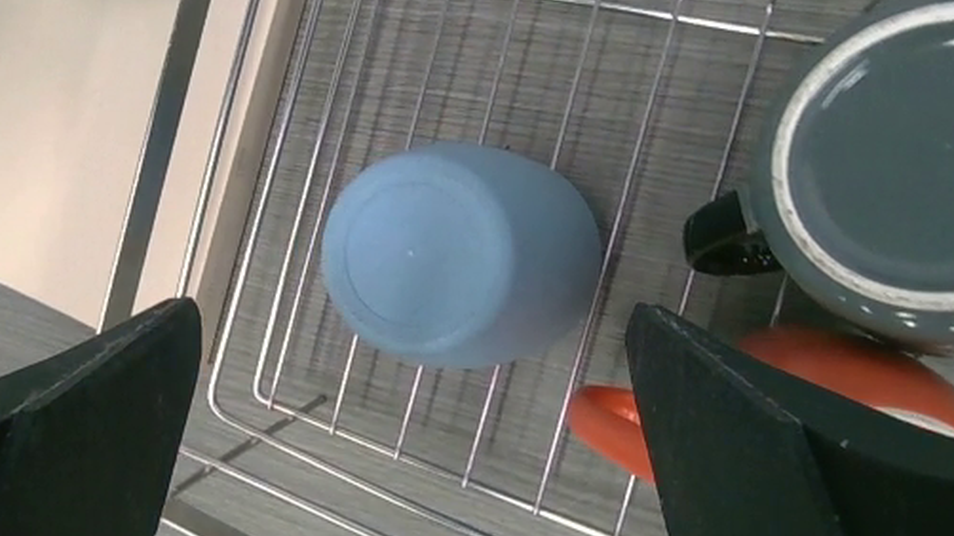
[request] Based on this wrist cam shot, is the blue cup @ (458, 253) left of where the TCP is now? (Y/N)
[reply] N
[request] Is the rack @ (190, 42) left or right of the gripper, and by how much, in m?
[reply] 0.075 m left, more or less.
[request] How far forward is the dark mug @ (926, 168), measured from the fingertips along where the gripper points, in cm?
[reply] The dark mug @ (926, 168) is 3.6 cm ahead.
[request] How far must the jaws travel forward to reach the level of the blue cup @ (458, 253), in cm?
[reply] Something like 3.2 cm.
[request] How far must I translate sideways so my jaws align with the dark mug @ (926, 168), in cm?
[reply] It's 11.6 cm right.
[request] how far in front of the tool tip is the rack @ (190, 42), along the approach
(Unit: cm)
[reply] About 12.4 cm.
